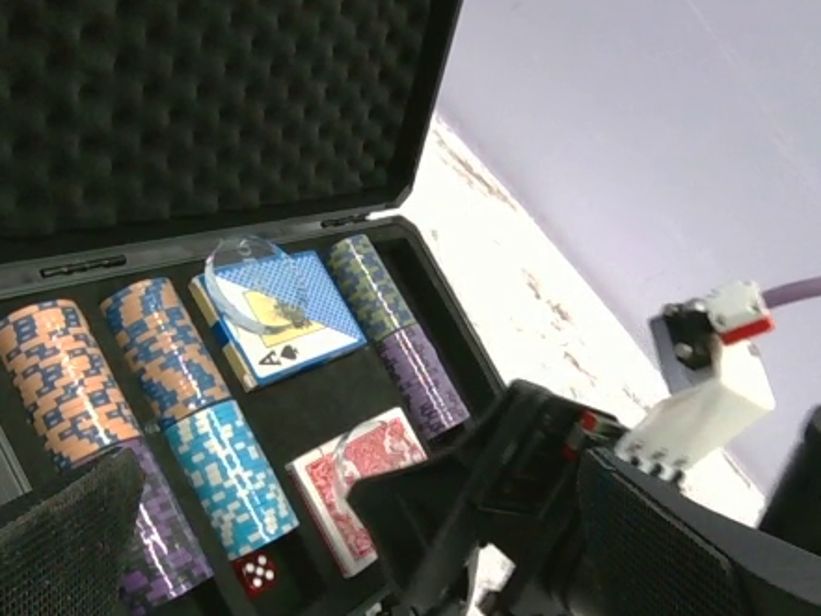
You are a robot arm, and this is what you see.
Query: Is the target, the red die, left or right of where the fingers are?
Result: left
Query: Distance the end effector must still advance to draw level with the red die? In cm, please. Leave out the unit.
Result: 6.8
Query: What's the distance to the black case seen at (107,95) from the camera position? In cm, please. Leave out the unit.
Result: 33.3
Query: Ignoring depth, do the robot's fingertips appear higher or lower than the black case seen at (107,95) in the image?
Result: lower
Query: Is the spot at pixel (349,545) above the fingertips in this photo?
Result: no
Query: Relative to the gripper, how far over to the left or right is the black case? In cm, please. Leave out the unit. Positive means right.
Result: -12.4
